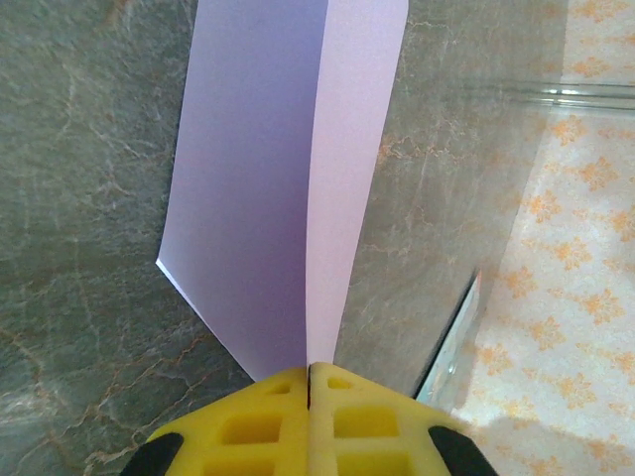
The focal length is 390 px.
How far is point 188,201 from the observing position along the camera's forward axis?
0.318ft

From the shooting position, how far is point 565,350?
626mm

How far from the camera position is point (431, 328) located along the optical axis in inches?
14.19

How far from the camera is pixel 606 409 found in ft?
1.93

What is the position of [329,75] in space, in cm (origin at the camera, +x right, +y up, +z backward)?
(0.6, 5.5, -13.2)

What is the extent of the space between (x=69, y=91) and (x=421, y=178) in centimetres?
19.5

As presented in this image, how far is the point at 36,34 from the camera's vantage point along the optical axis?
0.07 meters

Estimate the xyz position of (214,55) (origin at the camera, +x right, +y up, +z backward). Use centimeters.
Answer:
(-2.3, 4.3, -9.0)

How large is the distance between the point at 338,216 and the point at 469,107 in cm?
17.1

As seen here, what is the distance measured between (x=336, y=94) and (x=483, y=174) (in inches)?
10.64

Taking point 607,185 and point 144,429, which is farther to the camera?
point 607,185

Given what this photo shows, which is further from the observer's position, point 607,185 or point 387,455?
point 607,185

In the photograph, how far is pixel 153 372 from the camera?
105 millimetres

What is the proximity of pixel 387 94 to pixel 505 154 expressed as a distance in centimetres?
31.8

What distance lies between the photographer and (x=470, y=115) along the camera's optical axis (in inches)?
11.01

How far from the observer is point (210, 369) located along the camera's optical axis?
0.406 ft

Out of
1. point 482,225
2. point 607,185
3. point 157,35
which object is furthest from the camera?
point 607,185

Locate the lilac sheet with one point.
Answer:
(248, 198)
